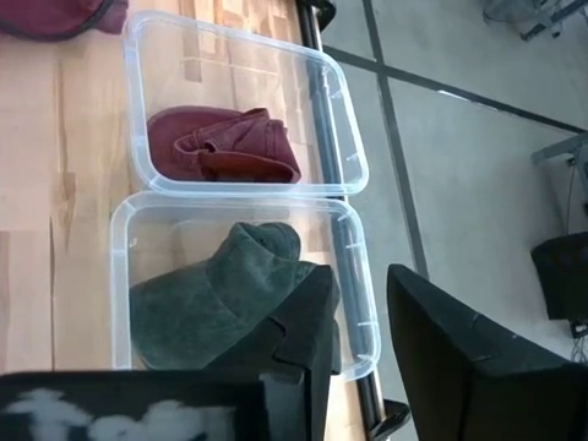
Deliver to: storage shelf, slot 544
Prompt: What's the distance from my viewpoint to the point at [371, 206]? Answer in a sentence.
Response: I'd estimate 6.2 feet.

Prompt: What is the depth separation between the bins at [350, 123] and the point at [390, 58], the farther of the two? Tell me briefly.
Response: Roughly 5.7 feet farther from the camera.

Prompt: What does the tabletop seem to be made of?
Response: The tabletop seems to be made of wood.

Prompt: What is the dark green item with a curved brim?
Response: It looks like a folded cap.

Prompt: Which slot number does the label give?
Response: Slot 544

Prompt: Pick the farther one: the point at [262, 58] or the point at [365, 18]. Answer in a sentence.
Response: The farther one is the point at [365, 18].

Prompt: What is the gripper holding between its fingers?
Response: Nothing, the fingers are open.

